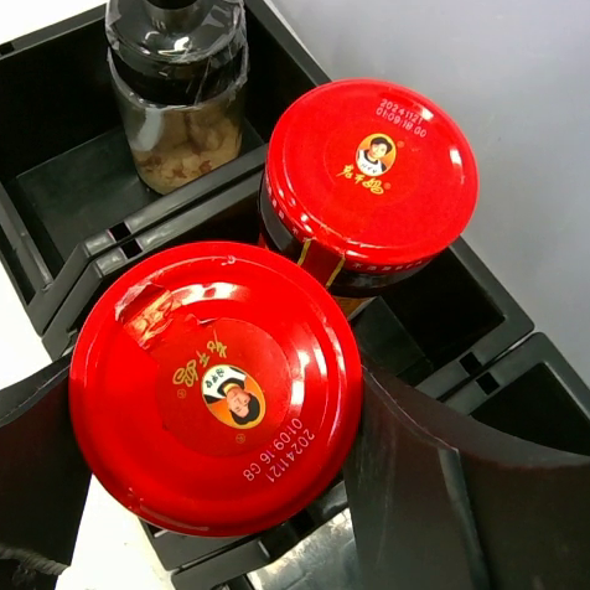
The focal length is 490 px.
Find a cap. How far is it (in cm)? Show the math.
Position in the image: (218, 372)
Endpoints: (215, 243), (215, 536)
Size in pixels = 536 - 243 = 293 px
Physical size ≈ 6.3 cm
Depth = focal length × physical size / size in pixels = 490 × 6.3 / 293 = 10.5 cm
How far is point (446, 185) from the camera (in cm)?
14.7
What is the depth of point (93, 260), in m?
0.196
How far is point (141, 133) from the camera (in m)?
0.237
